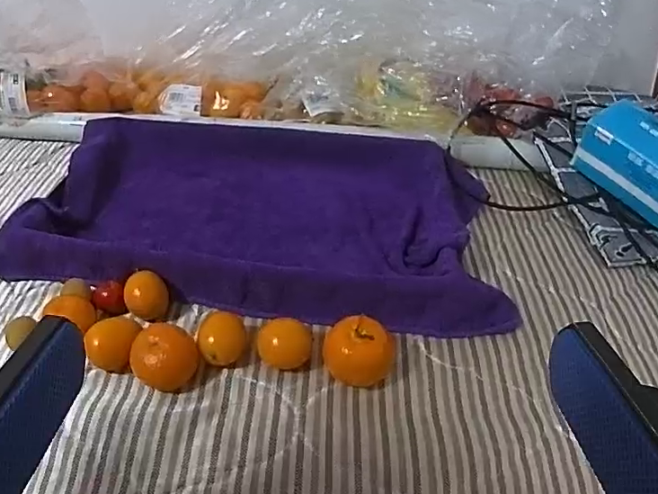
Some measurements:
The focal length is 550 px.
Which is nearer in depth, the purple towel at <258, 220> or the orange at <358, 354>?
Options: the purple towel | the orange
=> the orange
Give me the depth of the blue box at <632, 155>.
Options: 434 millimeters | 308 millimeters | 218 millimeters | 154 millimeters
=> 434 millimeters
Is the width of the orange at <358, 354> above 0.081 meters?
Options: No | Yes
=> No
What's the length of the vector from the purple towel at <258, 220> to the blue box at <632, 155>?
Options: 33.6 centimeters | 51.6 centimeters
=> 33.6 centimeters
